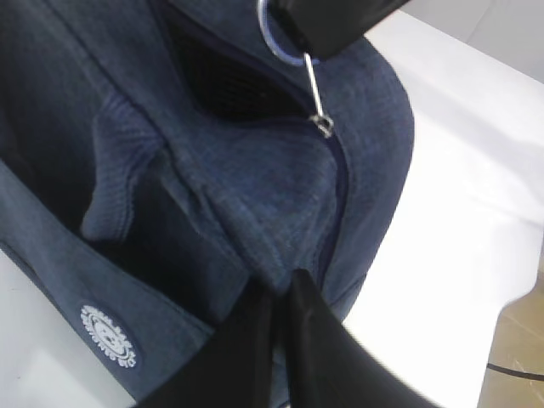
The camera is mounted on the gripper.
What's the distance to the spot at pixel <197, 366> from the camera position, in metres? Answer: Roughly 0.073 m.
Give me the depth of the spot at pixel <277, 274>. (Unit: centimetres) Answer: It's about 9.5 cm away.
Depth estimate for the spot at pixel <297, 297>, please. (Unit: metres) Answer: Roughly 0.097 m from the viewpoint.
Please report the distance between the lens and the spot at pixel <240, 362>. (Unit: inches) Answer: Around 2.9 in.
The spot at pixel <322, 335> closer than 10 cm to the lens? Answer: yes
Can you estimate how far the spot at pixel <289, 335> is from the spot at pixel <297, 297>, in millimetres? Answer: My estimate is 10 mm.
